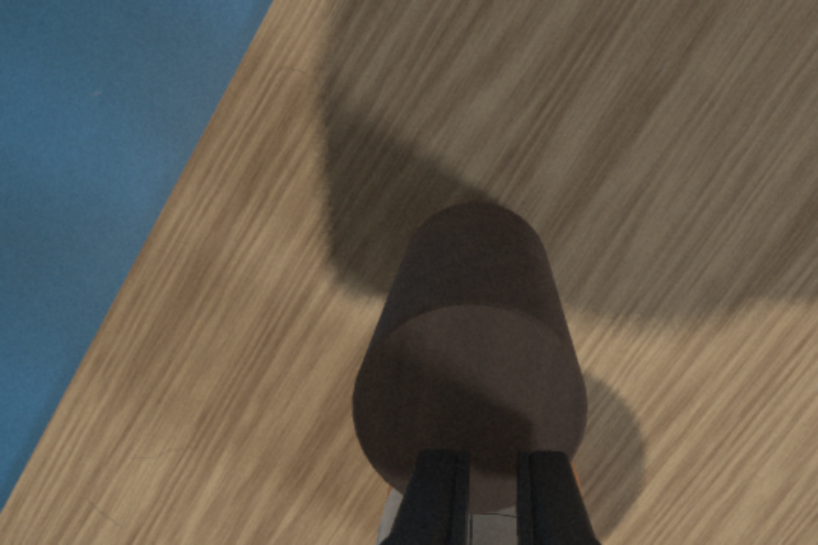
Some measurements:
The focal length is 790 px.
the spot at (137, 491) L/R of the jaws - Left.
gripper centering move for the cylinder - 0.003 m left / 0.018 m up.
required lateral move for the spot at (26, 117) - Left.
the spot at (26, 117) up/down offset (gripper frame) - 0.043 m up.
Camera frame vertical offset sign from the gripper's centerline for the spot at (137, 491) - Down.
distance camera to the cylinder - 0.116 m.
